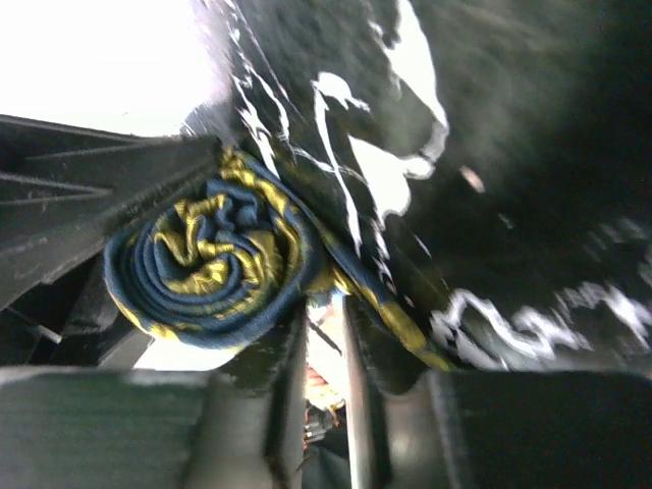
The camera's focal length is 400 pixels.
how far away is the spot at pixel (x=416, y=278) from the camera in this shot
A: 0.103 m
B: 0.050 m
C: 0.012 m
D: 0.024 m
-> A
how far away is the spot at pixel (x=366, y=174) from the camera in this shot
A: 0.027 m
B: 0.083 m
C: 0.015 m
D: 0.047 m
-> B
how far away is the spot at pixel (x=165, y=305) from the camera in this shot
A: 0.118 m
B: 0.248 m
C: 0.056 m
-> A
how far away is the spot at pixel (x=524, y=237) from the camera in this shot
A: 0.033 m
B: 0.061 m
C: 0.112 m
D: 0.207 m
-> B
